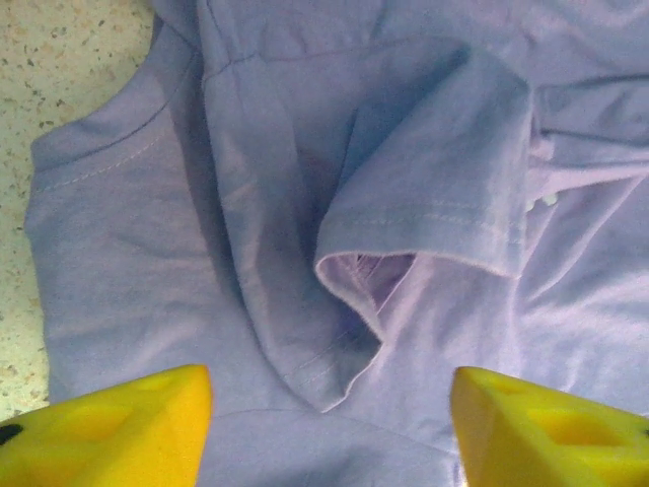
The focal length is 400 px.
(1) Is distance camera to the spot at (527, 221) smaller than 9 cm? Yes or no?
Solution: no
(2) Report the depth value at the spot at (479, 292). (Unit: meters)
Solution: The spot at (479, 292) sits about 0.197 m away.
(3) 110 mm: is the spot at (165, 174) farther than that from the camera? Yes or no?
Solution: yes
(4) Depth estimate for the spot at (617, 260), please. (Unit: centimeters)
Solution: About 21.4 cm from the camera.
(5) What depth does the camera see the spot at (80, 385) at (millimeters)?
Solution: 160 mm, roughly.
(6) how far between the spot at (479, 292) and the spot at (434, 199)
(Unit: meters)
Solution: ~0.085 m
